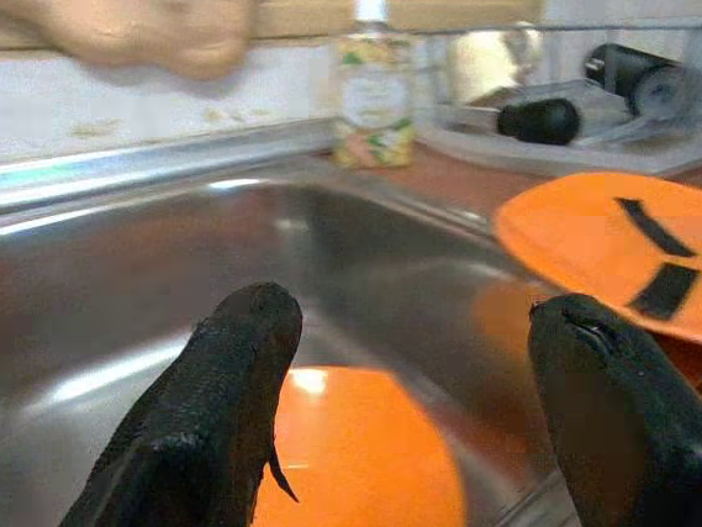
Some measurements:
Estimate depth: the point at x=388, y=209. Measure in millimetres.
The camera is 386 millimetres from the point at x=388, y=209.

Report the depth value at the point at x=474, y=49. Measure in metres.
Around 0.536 metres.

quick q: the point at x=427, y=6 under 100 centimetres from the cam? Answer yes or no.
Yes.

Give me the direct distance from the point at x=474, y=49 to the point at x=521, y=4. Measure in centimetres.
~24.4 centimetres

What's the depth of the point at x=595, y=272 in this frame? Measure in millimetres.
That's 249 millimetres.

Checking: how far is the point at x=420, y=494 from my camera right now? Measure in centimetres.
About 28.7 centimetres from the camera.

